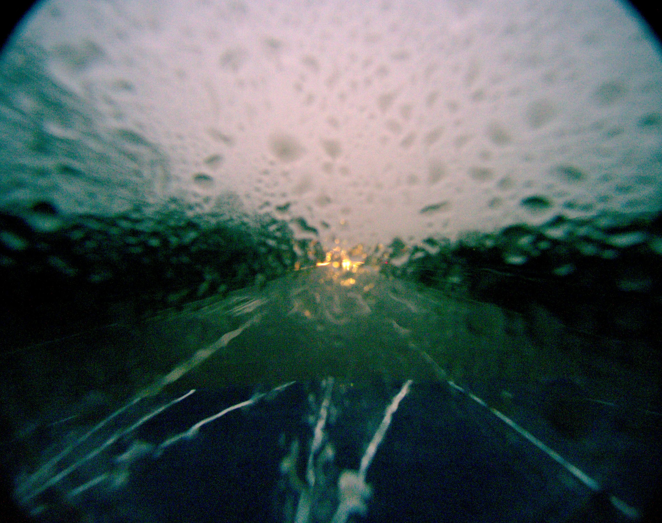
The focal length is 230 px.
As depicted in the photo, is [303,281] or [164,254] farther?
[164,254]

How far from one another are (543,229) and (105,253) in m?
35.8

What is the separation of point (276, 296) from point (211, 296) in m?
3.99

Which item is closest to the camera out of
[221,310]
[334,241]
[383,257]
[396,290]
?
[383,257]

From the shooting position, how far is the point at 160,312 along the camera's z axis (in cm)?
918

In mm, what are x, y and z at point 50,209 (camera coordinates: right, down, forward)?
(-21210, -4091, 17485)

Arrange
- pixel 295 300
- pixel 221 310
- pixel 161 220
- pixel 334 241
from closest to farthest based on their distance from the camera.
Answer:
pixel 334 241, pixel 221 310, pixel 295 300, pixel 161 220

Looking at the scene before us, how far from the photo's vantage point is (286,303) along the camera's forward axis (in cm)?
991

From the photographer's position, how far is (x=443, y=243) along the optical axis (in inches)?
2347

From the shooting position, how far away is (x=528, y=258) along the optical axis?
80.4 feet

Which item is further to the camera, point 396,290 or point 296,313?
point 396,290

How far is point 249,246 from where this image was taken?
4336 centimetres

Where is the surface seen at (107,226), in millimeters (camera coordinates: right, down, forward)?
(-9171, -1530, 9467)

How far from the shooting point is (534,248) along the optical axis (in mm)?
27946

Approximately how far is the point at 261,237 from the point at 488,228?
63301mm

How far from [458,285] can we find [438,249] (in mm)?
44627

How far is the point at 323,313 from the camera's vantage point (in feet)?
25.1

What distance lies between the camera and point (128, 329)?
21.8 ft

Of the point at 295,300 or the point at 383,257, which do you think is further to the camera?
the point at 295,300

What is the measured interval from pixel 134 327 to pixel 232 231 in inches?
2315

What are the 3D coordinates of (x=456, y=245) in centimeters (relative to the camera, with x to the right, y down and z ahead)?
(2241, -339, 4188)

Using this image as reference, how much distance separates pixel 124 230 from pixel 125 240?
0.40 meters

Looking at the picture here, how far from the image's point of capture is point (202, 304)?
10570 millimetres
